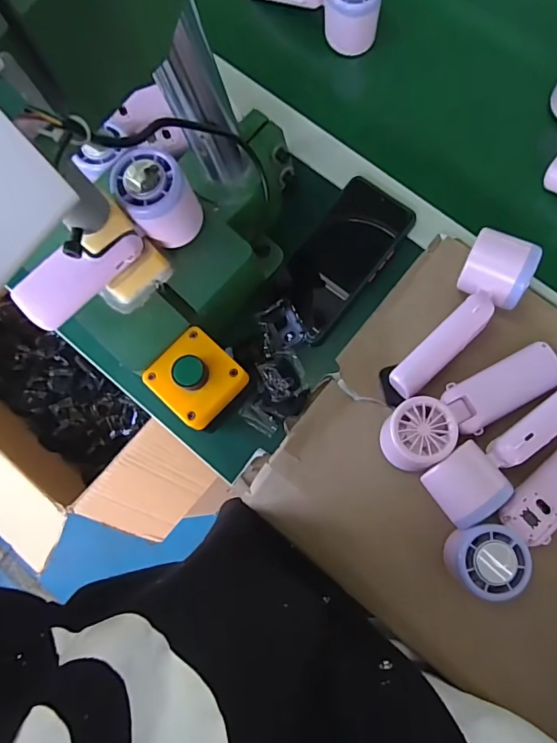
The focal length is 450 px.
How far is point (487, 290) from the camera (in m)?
0.37
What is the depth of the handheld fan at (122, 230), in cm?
36.9
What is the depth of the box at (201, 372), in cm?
40.8
